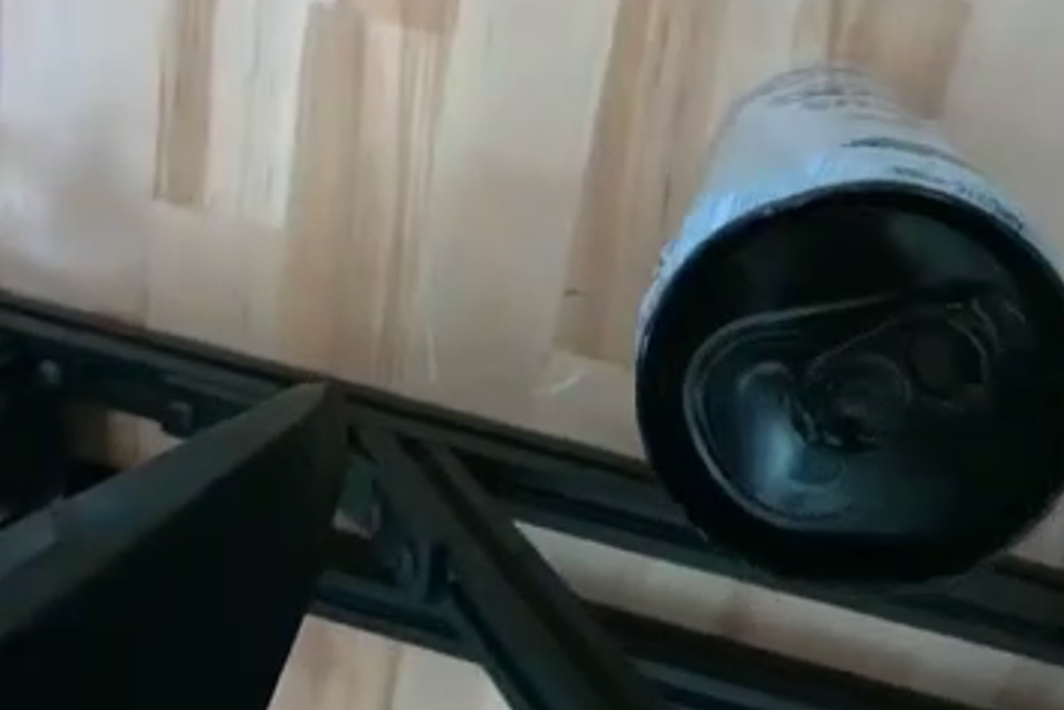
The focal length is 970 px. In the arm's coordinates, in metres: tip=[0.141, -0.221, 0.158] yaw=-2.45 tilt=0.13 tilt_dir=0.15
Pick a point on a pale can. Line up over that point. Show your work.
Pale can: pixel (867, 387)
Going straight down, the gripper lands at: (712, 393)
Offset right in the image ~ 0.018 m
Offset up in the image ~ 0.002 m
Image right, in the arm's axes = (cos(yaw), sin(yaw)) = (cos(-2.45), sin(-2.45)) = (-0.770, -0.638)
Image up, in the arm's axes = (-sin(yaw), cos(yaw)) = (0.638, -0.770)
Move = offset right * image right + offset up * image up = 0.018 * (-0.770, -0.638) + 0.002 * (0.638, -0.770) = (-0.013, -0.013) m
Target = tip + move = (0.141, -0.221) + (-0.013, -0.013) = (0.128, -0.234) m
Length of the move = sqrt((-0.013)**2 + (-0.013)**2) = 0.018 m
Lined up to begin with (within 0.02 m)? 0.018 < 0.02, so yes
